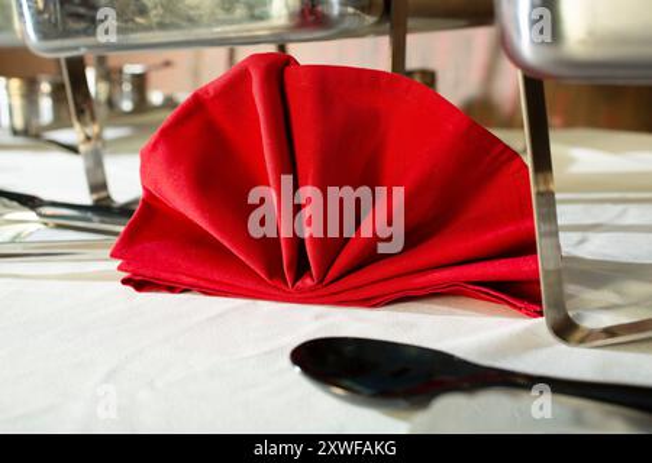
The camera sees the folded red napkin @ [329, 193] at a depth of 69.6 cm.
